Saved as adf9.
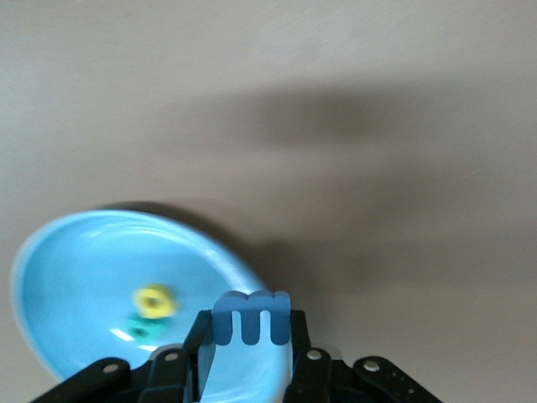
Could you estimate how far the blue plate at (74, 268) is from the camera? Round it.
23 cm
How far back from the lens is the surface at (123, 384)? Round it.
11 cm
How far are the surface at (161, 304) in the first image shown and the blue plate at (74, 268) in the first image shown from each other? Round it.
7 cm
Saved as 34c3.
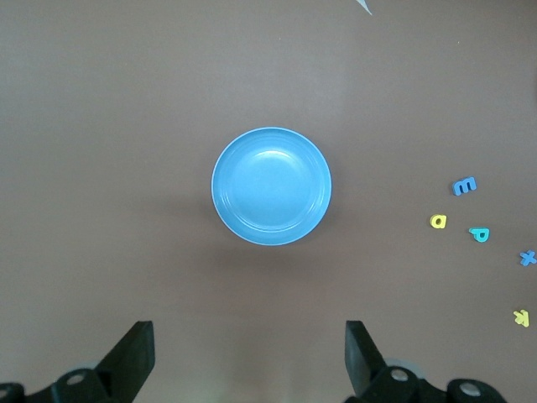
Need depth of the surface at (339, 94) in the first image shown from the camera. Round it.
17 cm
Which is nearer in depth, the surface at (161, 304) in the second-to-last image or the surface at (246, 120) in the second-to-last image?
The surface at (246, 120) in the second-to-last image
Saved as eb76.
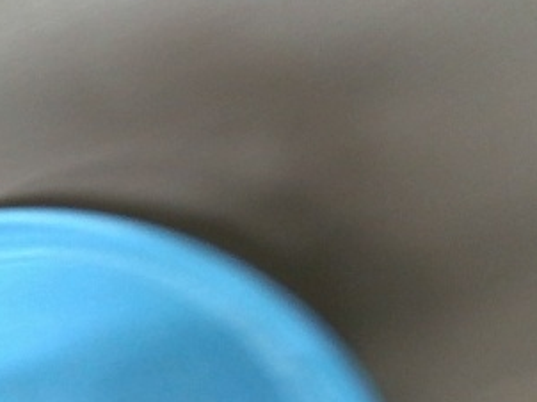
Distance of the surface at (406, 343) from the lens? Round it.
20 cm
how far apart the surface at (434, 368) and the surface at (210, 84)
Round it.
10 cm
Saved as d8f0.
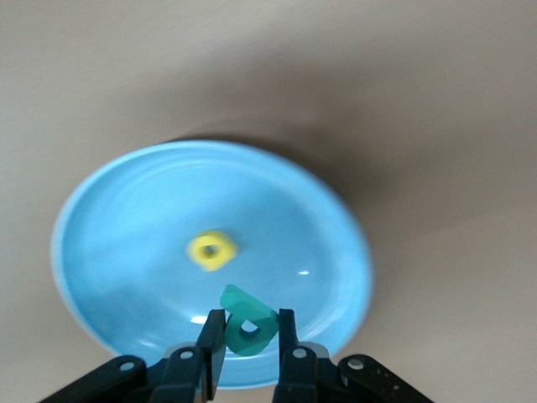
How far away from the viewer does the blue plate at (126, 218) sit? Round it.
20 cm
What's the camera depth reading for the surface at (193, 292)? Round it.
22 cm
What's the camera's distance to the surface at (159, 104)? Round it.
18 cm
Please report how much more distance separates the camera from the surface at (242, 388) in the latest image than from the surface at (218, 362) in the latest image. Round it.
10 cm
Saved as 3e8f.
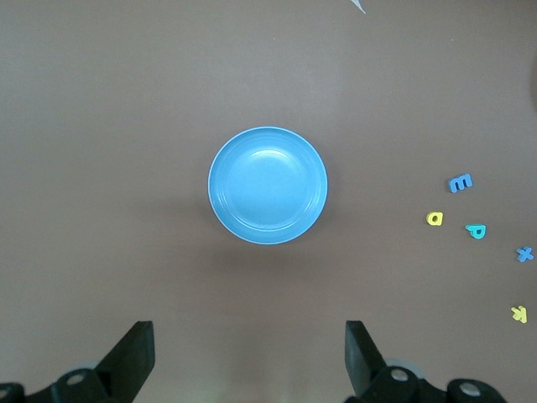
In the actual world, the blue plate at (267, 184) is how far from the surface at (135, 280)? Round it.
30 cm
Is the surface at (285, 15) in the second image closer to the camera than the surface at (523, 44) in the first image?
No
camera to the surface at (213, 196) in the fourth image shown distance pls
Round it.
19 cm
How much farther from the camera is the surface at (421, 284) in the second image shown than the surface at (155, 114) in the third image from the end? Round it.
42 cm
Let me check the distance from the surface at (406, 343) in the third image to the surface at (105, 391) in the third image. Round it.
9 cm
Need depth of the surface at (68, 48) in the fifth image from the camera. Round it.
52 cm
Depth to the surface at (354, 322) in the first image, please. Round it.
22 cm
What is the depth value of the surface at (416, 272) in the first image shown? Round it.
20 cm
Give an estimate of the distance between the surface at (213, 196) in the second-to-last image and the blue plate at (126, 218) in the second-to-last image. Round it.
6 cm
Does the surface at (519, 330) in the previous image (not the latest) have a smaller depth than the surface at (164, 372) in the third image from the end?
No
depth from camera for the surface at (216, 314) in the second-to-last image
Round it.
15 cm
